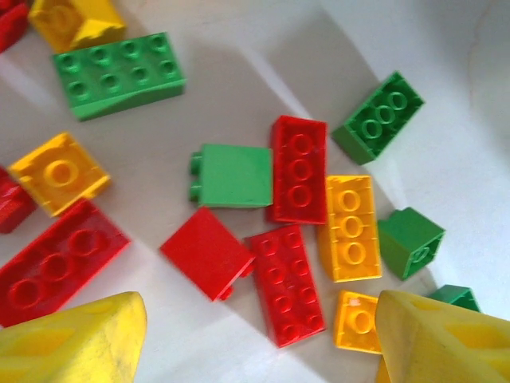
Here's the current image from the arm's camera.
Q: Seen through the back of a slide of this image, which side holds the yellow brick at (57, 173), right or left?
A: right
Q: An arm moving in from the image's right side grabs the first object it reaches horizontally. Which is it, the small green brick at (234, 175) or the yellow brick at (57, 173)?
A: the small green brick
